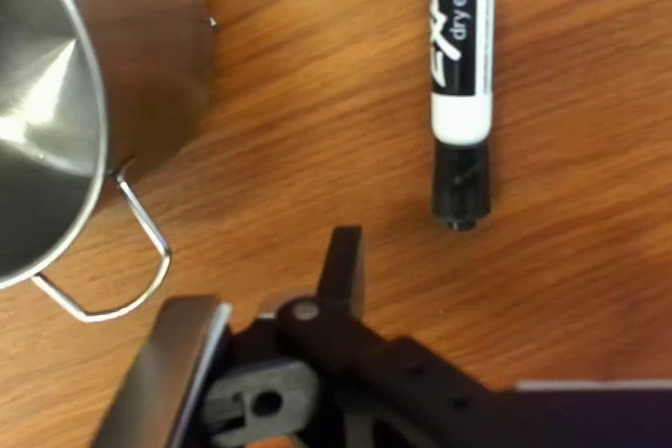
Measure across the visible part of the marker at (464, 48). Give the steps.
True span ≈ 1.8 cm
Edge pixels: (429, 48), (493, 49)
Apparent span = √((493 − 429)² + (49 − 48)²) = 64 px
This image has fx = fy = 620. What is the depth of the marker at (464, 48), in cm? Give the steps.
Depth = focal length × true span / apparent span = 620 × 1.8 / 64 = 17.4 cm
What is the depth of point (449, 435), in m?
0.078
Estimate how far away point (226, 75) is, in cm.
19.8
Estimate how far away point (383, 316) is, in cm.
22.4
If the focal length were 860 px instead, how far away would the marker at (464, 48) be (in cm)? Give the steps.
Depth = focal length × true span / apparent span = 860 × 1.8 / 64 = 24.2 cm
